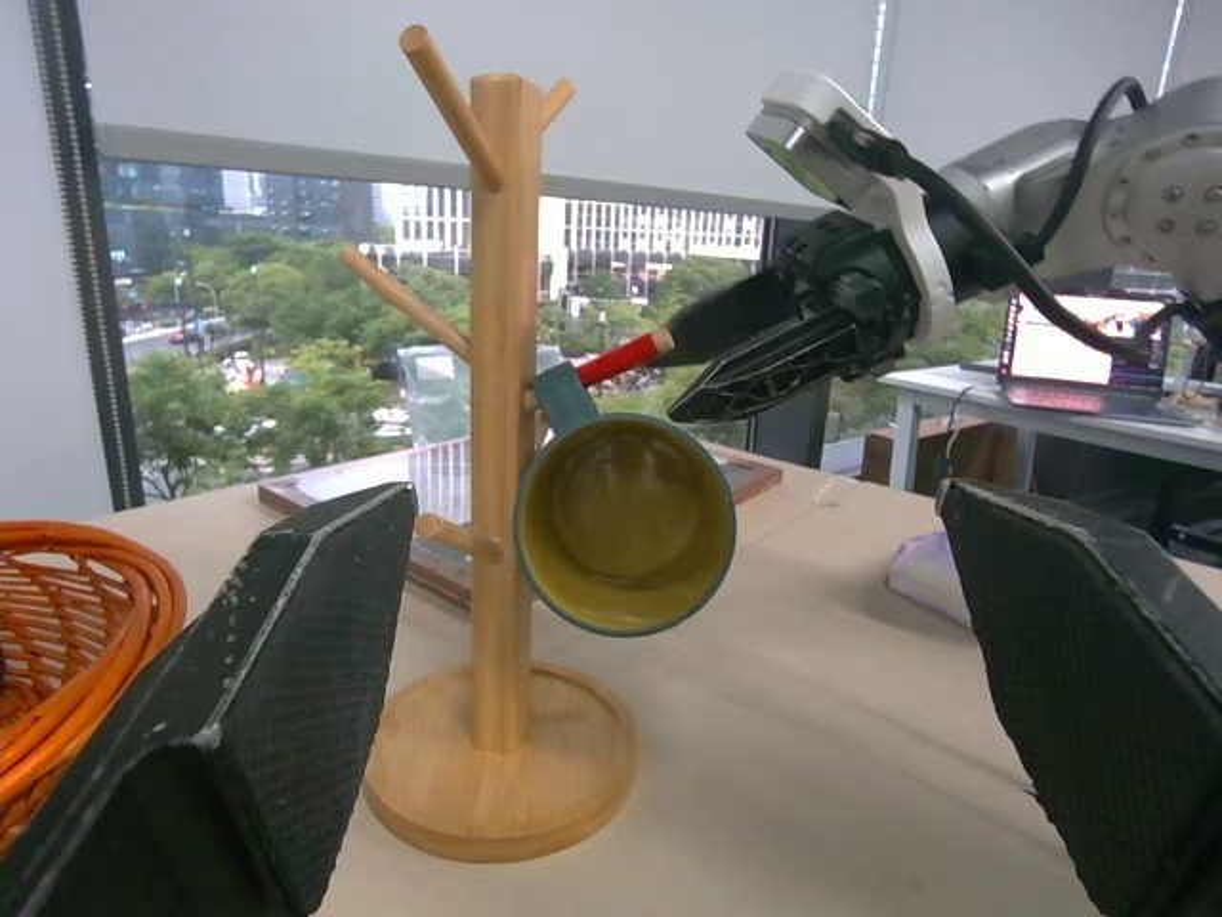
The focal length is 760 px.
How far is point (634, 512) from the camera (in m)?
0.29
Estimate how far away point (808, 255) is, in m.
0.30
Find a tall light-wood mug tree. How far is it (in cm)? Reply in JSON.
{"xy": [503, 478], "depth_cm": 29.5}
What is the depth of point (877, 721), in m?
0.37
